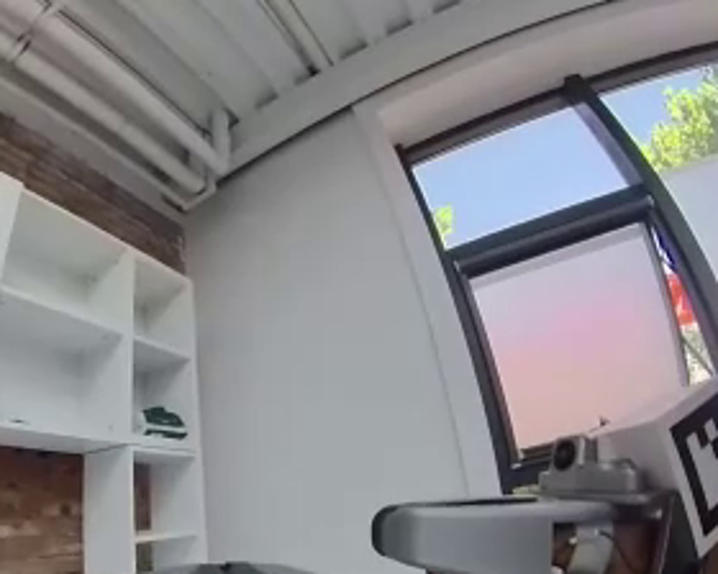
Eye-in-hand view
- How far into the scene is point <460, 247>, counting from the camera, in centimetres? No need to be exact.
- approx. 171cm
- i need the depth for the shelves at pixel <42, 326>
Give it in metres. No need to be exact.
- approx. 0.81m
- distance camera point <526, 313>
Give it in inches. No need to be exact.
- approx. 63in
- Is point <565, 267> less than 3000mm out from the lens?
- yep
